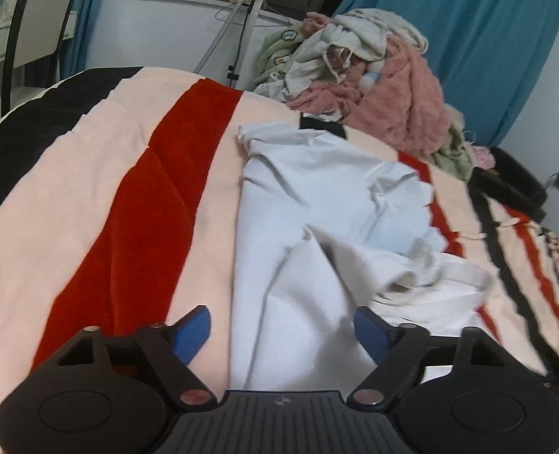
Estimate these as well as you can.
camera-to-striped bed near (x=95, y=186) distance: 227 mm
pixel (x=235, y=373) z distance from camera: 153 mm
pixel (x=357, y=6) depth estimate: 1129 mm
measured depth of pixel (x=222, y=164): 332 mm
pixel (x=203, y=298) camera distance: 185 mm
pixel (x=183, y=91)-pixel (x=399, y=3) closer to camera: pixel (x=183, y=91)
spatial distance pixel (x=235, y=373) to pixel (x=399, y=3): 1703 mm
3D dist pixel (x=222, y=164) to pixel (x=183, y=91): 199 mm
